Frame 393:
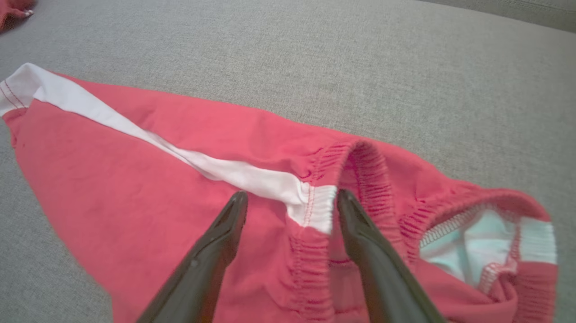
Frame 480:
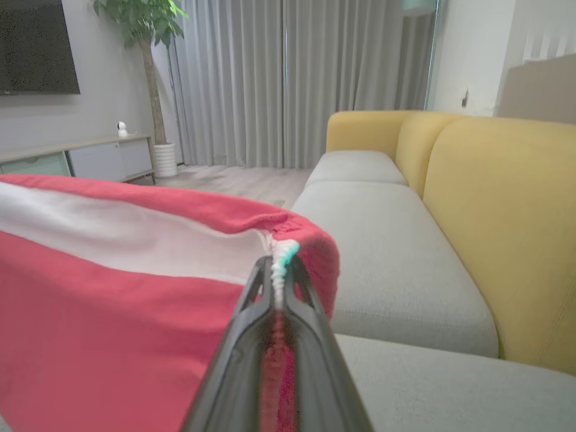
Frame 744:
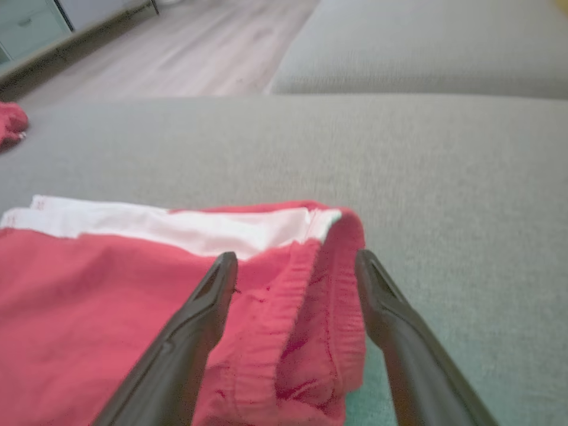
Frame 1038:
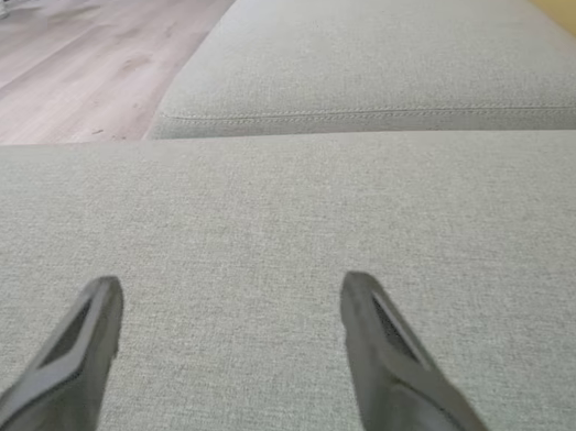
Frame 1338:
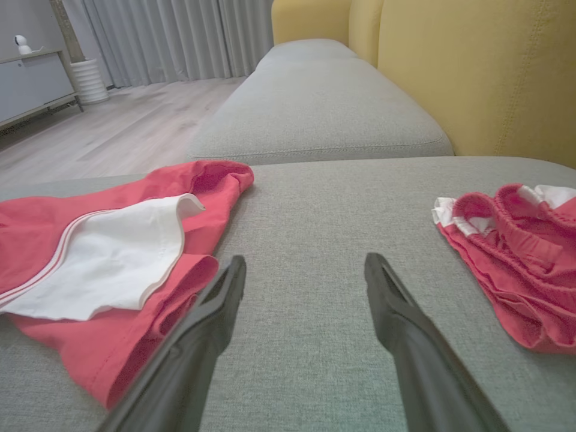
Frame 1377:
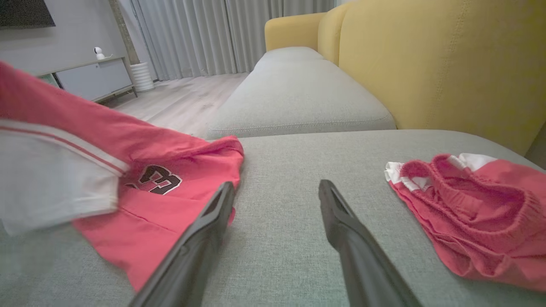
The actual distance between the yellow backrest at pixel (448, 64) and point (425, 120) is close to one hundred thirty millimetres.
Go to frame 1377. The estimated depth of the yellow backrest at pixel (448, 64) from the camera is four hundred twenty-three millimetres.
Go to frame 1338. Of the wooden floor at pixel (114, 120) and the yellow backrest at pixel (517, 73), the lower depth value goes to the yellow backrest.
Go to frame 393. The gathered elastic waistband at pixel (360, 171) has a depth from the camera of one hundred fifteen millimetres.
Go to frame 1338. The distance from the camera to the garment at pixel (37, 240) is two hundred sixty millimetres.
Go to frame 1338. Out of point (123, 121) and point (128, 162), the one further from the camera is point (123, 121).
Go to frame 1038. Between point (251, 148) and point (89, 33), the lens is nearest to point (251, 148).
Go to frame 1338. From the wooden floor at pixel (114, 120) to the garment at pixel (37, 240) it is two thousand four hundred eighty-three millimetres.
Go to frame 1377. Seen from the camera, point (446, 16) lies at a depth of four hundred one millimetres.
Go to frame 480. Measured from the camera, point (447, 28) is two thousand six hundred thirty-six millimetres away.
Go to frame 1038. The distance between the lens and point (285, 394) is two hundred twenty-two millimetres.
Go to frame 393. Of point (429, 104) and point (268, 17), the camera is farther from point (268, 17).
